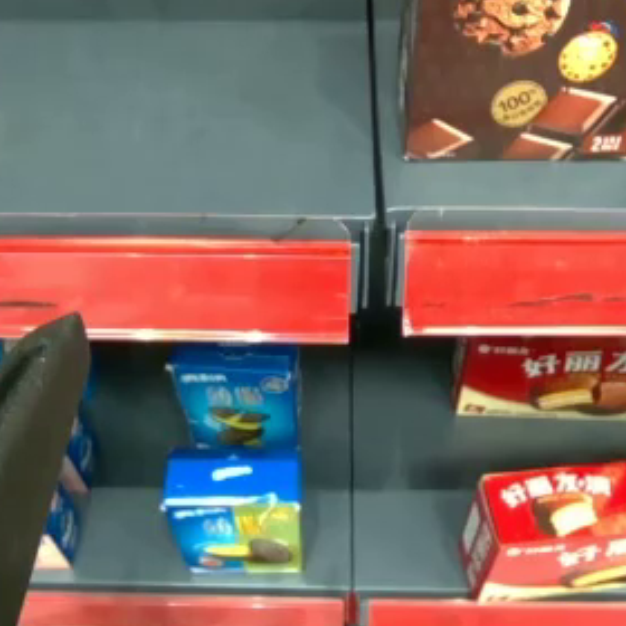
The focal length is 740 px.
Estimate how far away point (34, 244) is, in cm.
26.9
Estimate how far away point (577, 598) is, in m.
0.566
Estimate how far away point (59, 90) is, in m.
0.319
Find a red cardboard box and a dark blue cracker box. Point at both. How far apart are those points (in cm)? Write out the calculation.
Red cardboard box: pixel (580, 528), depth ≈ 49.1 cm
Dark blue cracker box: pixel (238, 378), depth ≈ 56.1 cm
Gap across the image ≈ 25.6 cm
Depth gap = 56.1 - 49.1 = 7.0 cm
Straight-line distance = sqrt(gap across the image^2 + depth gap^2) = sqrt(25.6^2 + 7.0^2) = 26.5 cm
